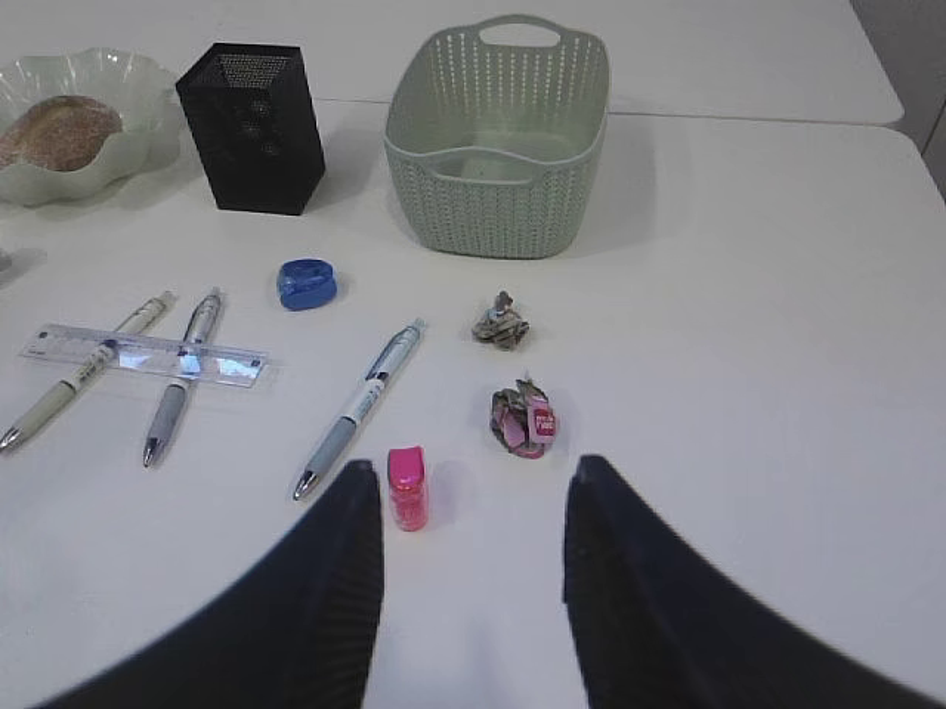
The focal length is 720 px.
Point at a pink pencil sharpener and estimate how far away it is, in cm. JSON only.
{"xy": [405, 461], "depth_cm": 37.4}
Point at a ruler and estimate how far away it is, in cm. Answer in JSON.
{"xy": [56, 343], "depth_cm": 49.2}
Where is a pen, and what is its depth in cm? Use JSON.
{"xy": [405, 340], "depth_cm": 47.6}
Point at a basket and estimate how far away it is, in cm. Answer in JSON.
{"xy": [494, 132], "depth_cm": 66.8}
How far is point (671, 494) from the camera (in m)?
0.397
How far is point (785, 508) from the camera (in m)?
0.389
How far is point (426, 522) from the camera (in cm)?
39.0
